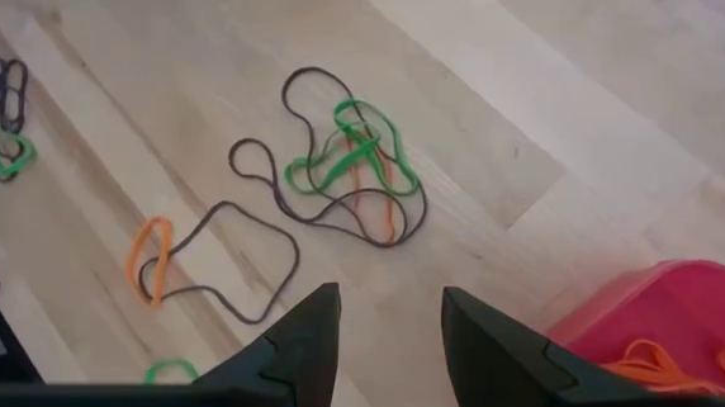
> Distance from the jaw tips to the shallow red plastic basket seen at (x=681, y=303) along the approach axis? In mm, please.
93 millimetres
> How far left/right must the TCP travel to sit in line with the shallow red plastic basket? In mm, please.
right: 162 millimetres
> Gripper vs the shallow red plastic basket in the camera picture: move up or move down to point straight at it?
down
